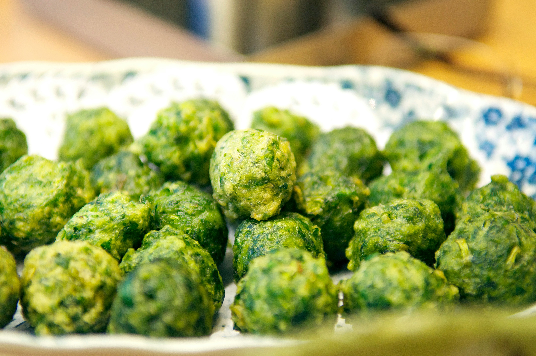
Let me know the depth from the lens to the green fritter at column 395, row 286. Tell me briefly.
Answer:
24.8 cm from the camera.
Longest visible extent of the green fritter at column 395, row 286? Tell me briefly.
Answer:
Approximately 4.1 cm.
